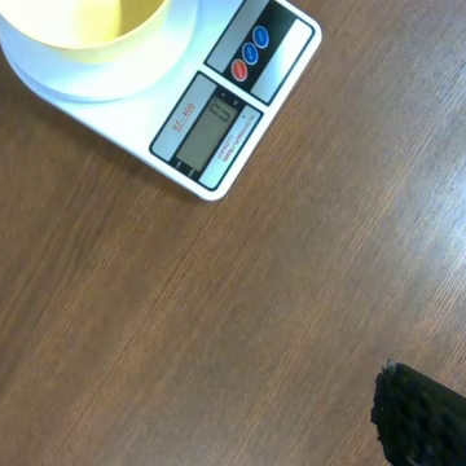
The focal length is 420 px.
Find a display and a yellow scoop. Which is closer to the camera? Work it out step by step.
Display: at (219, 117), depth ≈ 29.5 cm
Yellow scoop: at (92, 30), depth ≈ 25.4 cm
Comparison: 25.4 < 29.5
Answer: yellow scoop
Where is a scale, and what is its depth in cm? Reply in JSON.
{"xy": [181, 101], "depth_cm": 29.3}
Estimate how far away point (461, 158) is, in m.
0.306
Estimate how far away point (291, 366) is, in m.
0.299
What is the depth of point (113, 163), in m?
0.314
